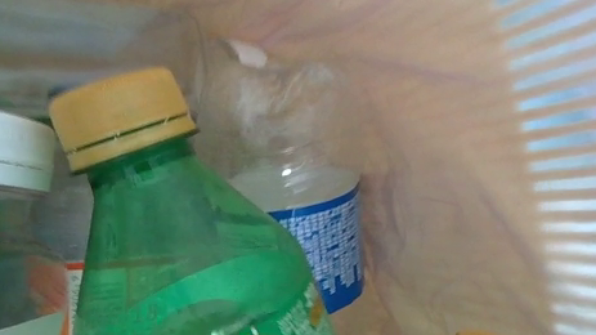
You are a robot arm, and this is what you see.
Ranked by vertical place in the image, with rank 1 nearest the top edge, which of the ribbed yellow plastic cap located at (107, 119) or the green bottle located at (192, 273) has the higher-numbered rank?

The green bottle.

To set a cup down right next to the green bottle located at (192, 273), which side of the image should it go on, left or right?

Left.

